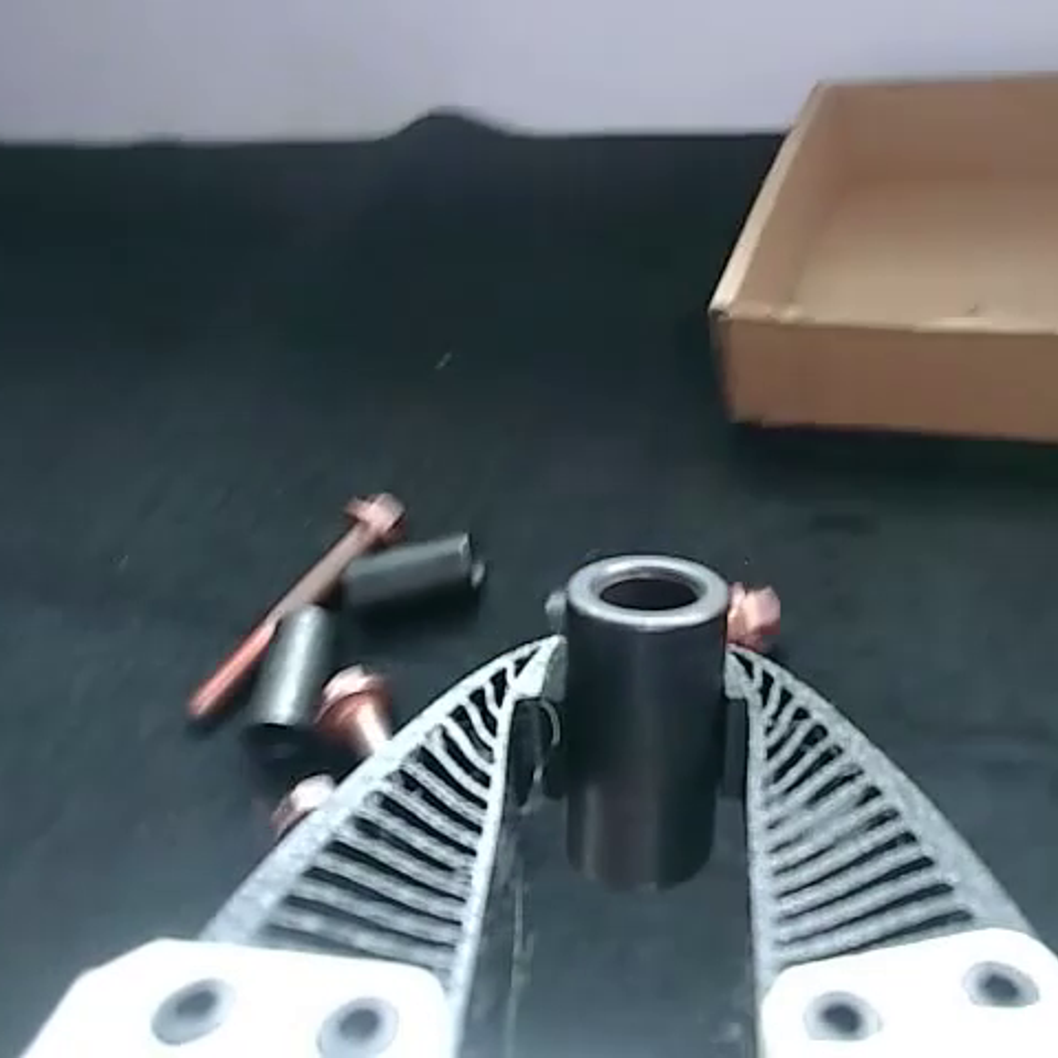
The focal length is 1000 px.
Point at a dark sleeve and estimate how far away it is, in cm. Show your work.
Pixel: (642, 717)
Opposite edges: (635, 889), (639, 554)
Size in the image = sqrt((639 - 635)^2 + (889 - 554)^2) = 335 px
Physical size ≈ 4.1 cm
Distance = focal length * physical size / size in the image = 1000 * 4.1 / 335 = 12.2 cm
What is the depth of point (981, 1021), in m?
0.073
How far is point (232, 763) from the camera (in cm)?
26.0
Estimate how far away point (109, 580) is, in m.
0.319
